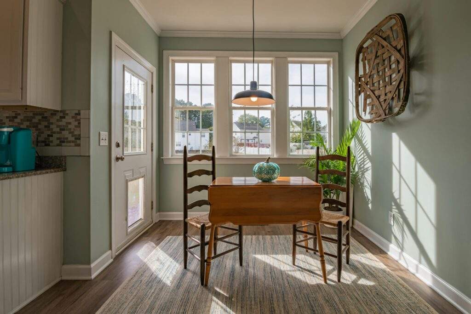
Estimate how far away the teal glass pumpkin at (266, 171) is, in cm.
212.9
